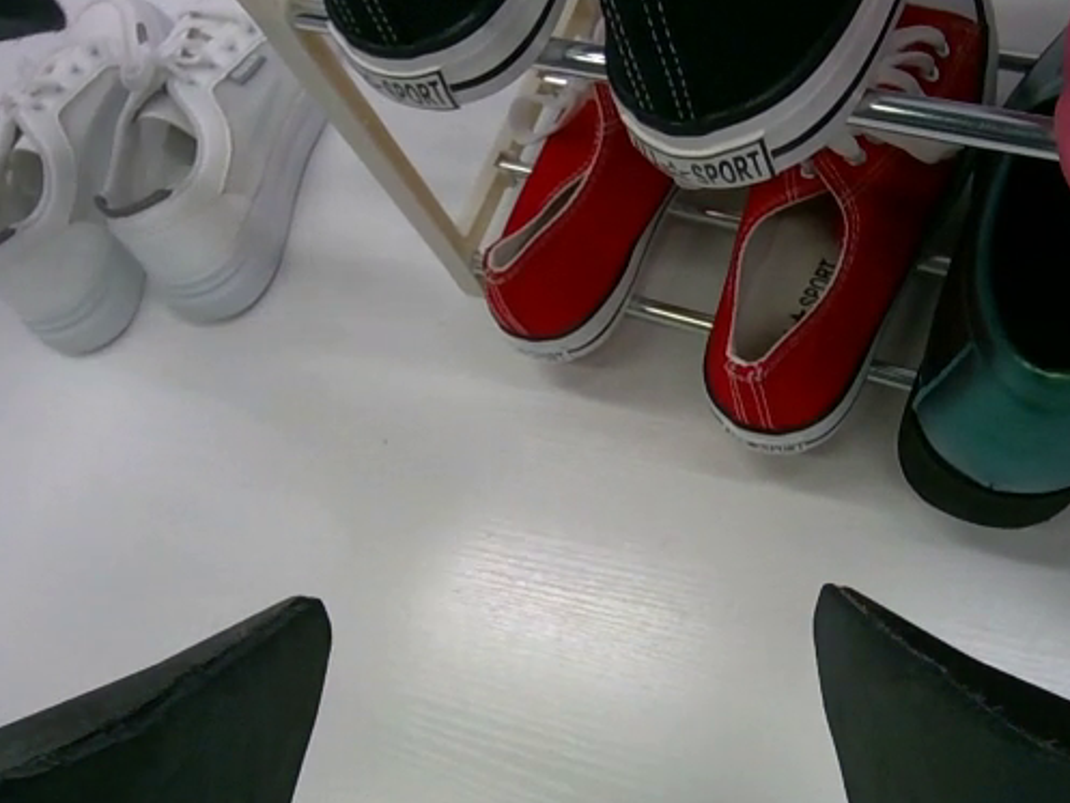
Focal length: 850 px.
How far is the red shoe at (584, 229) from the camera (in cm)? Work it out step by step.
True size: about 6.1 cm
Edges: (519, 196), (642, 258)
Apparent size = sqrt((642 - 519)^2 + (258 - 196)^2) = 138 px
Depth = focal length * true size / apparent size = 850 * 6.1 / 138 = 37.6 cm
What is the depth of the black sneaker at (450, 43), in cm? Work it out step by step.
True size: about 5.7 cm
Edges: (339, 43), (545, 43)
Apparent size = 545 - 339 = 206 px
Depth = focal length * true size / apparent size = 850 * 5.7 / 206 = 23.5 cm
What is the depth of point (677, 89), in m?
0.187
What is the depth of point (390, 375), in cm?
45.9
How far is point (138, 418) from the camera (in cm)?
49.1
